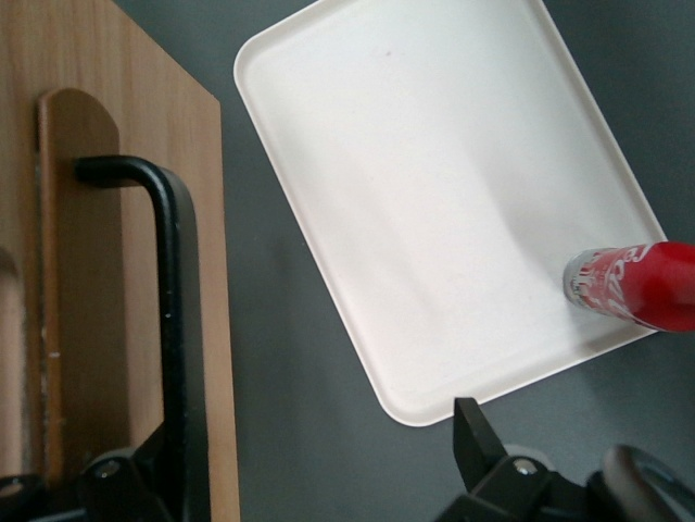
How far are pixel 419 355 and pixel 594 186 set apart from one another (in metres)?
0.21

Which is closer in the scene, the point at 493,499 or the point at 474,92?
the point at 493,499

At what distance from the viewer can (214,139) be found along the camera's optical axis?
0.24 m

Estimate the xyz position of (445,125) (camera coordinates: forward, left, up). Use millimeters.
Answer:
(372, -83, 121)

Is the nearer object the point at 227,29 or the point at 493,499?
the point at 493,499

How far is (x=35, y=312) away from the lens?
0.11m

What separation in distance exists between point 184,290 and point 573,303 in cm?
33.4

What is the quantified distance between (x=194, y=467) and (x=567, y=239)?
34.1cm

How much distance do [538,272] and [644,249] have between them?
0.379 ft

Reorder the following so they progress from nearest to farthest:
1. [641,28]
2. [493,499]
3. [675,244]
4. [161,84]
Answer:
[493,499] < [161,84] < [675,244] < [641,28]

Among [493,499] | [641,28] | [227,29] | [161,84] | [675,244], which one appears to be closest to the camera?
[493,499]

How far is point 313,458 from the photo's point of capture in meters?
0.39

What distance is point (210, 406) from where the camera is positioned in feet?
0.64

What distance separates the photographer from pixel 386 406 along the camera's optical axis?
37.8cm

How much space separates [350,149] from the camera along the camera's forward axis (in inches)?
15.13

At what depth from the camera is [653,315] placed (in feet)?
0.77

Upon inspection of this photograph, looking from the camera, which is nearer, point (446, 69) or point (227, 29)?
point (446, 69)

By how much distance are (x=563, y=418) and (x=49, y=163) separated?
0.39 metres

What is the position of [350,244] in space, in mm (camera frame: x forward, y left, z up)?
(384, 2, 16)

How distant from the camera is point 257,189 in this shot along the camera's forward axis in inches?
15.70

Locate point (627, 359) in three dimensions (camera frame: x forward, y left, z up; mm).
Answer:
(350, -232, -83)

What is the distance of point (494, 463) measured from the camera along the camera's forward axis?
0.10 m

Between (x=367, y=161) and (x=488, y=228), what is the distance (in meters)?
0.12
